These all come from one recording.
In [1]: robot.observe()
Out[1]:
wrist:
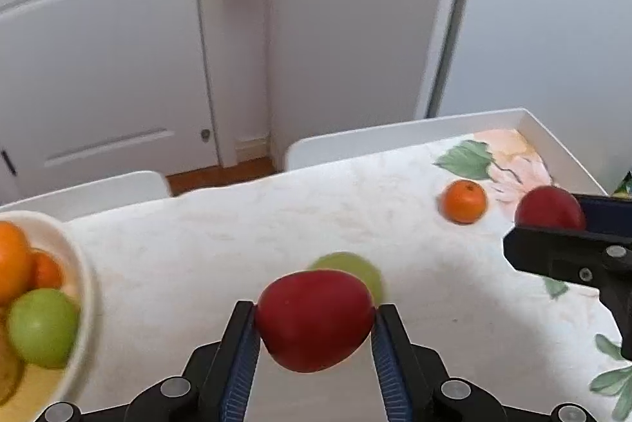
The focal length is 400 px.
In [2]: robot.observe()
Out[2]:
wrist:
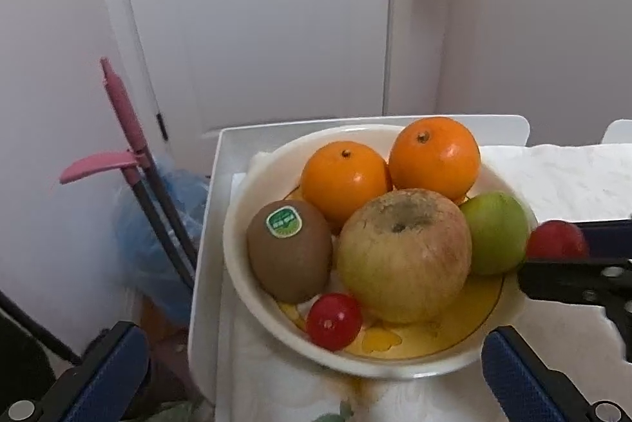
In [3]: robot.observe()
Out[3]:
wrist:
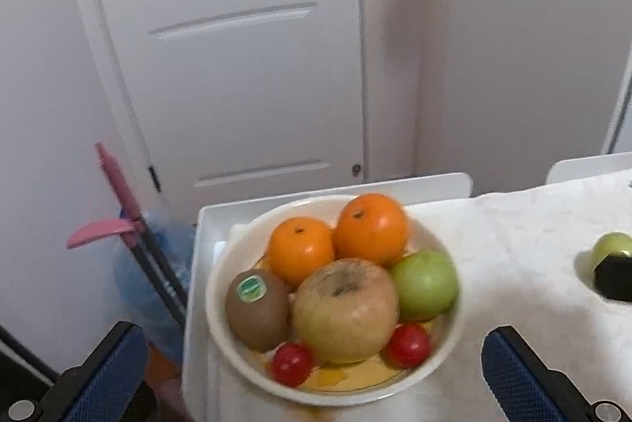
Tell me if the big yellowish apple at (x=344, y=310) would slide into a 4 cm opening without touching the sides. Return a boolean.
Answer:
false
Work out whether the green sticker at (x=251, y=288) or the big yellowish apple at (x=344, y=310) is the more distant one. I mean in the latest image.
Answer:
the green sticker
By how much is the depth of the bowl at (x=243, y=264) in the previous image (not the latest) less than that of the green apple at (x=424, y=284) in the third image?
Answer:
4.7 cm
